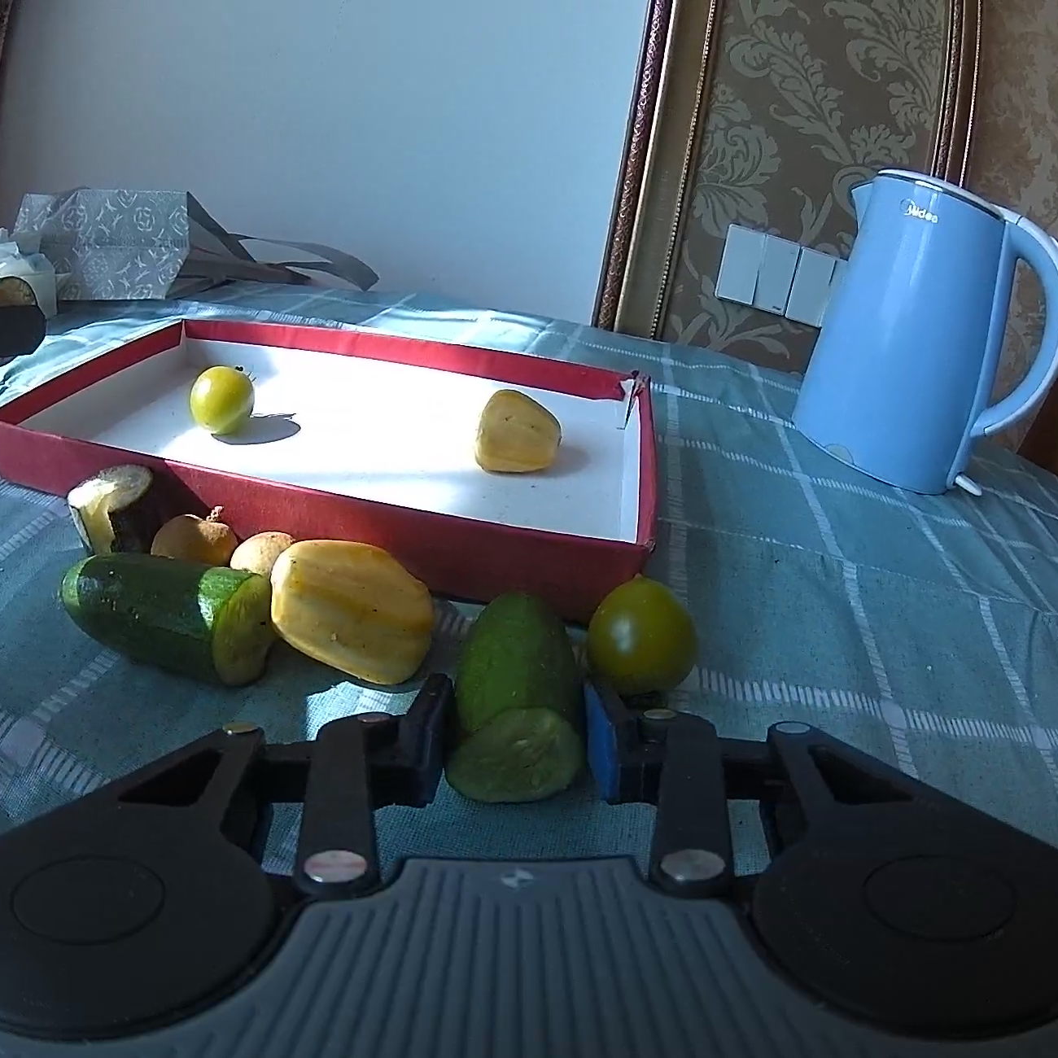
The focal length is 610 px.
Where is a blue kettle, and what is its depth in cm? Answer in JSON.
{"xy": [920, 343], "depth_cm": 34.5}
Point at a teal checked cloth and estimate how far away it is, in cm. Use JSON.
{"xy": [888, 619], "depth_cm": 24.1}
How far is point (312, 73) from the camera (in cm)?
62.0
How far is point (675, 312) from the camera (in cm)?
65.6
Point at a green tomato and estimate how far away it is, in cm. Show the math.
Position in the image: (641, 637)
Opposite edges: (600, 602), (681, 682)
Apparent span = sqrt((681 - 600)**2 + (682 - 602)**2) = 114 px
True span ~ 3.5 cm
Distance = focal length * true span / apparent span = 610 * 3.5 / 114 = 18.7 cm
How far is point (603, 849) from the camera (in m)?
0.138
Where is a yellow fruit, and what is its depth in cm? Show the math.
Position in the image: (518, 432)
Opposite edges: (477, 427), (561, 441)
Apparent span = sqrt((561 - 477)**2 + (441 - 427)**2) = 85 px
True span ~ 4.2 cm
Distance = focal length * true span / apparent span = 610 * 4.2 / 85 = 30.1 cm
